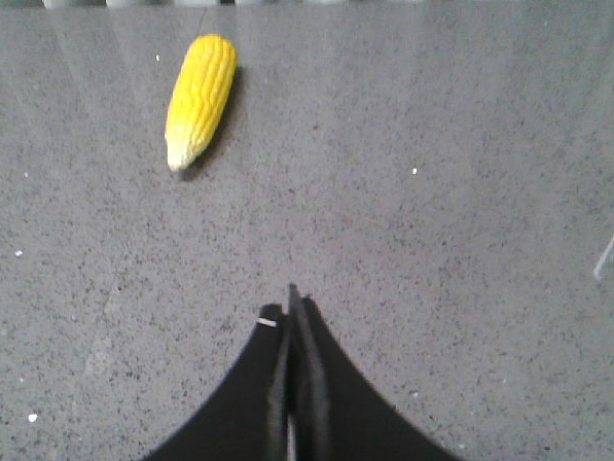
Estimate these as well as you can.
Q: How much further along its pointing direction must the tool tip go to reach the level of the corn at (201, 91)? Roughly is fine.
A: 0.36m
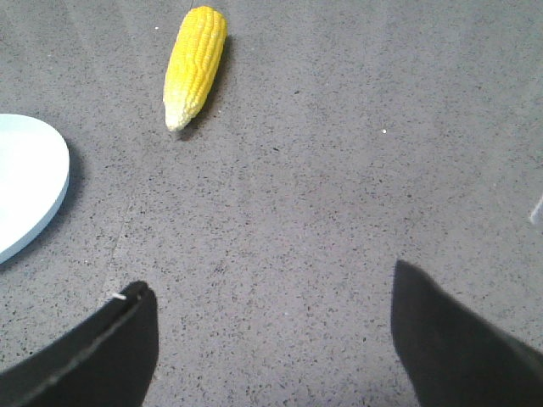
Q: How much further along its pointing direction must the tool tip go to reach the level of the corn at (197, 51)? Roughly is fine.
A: 0.35m
